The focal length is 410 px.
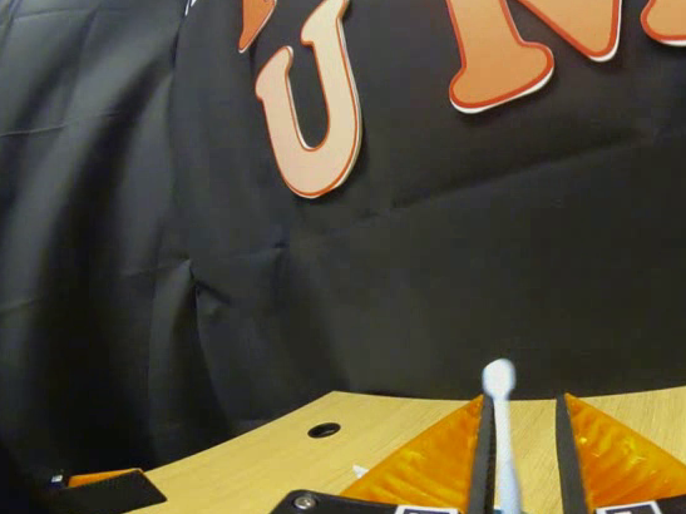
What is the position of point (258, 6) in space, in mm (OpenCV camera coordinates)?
(-241, -547, 673)

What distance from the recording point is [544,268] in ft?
1.21

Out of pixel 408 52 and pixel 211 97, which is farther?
pixel 211 97

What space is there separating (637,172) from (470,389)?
0.39 m

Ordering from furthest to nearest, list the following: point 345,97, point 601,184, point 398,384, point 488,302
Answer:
point 398,384, point 345,97, point 488,302, point 601,184

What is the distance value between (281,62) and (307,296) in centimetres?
45.4

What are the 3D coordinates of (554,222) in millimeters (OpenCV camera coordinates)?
(201, -37, 346)

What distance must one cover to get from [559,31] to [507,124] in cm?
11.9

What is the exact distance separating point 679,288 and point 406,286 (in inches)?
12.99

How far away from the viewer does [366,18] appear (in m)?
0.45

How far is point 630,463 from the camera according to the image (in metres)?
0.07

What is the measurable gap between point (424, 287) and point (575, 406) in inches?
15.19

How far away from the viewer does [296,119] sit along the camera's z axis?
1.998 feet

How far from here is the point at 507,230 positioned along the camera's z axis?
38.8 cm

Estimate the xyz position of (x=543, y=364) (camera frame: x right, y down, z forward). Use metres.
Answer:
(0.220, 0.147, 0.409)

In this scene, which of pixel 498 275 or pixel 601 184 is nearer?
pixel 601 184

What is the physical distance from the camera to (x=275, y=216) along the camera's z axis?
0.72 metres

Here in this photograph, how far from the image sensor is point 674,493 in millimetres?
55

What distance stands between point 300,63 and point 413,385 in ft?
1.93

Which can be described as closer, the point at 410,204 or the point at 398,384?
the point at 410,204

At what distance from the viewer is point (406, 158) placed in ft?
1.50

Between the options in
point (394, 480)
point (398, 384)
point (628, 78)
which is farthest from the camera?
point (398, 384)

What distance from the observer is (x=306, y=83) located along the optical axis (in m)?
0.57
